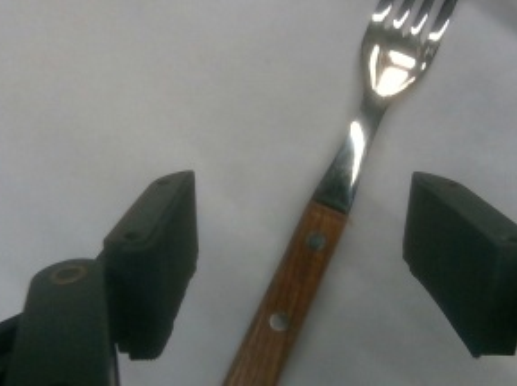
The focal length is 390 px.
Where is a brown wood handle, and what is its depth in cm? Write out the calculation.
Location: (260, 360)
Edges: (267, 291), (308, 310)
Span in the image = sqrt((308 - 267)**2 + (310 - 291)**2) = 45 px
Actual span ~ 1.3 cm
Distance from the camera = focal length * actual span / span in the image = 390 * 1.3 / 45 = 11.3 cm
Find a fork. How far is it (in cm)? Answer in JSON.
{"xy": [410, 18], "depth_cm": 13.3}
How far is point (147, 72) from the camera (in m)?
0.14
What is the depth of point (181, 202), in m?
0.09
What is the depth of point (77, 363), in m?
0.05
